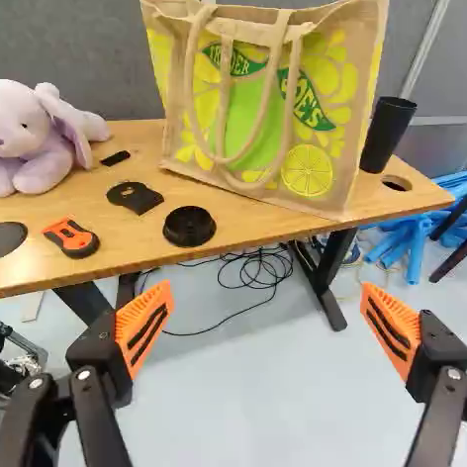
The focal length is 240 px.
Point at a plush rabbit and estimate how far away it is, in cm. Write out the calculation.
Position in the image: (25, 136)
Edges: (24, 84), (31, 194)
Size in pixels = sqrt((31 - 24)**2 + (194 - 84)**2) = 110 px
True size ~ 19.1 cm
Depth = focal length * true size / size in pixels = 240 * 19.1 / 110 = 41.7 cm
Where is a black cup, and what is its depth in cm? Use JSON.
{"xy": [389, 134], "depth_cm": 56.9}
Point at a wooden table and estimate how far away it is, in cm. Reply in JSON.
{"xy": [237, 220], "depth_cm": 45.6}
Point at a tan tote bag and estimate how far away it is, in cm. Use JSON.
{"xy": [328, 161], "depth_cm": 43.0}
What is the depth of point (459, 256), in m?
1.125
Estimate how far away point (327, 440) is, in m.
0.781
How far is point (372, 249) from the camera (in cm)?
137.6
